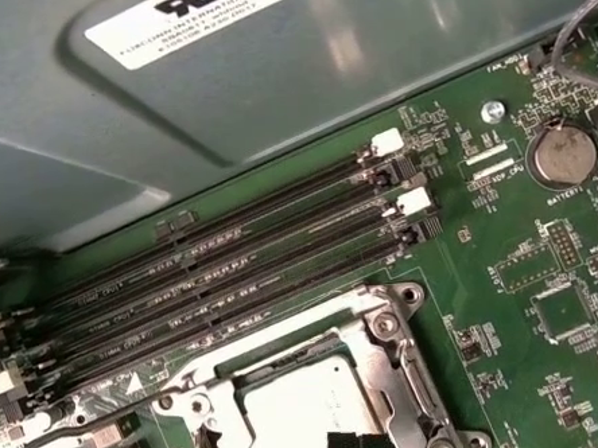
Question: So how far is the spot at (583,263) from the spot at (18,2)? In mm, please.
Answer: 178

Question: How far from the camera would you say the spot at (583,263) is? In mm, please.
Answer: 178

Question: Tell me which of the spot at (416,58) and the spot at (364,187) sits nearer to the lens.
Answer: spot at (416,58)

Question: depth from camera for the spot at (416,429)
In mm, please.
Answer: 174

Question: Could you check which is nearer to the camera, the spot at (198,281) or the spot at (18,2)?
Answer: spot at (18,2)

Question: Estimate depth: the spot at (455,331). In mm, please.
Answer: 181

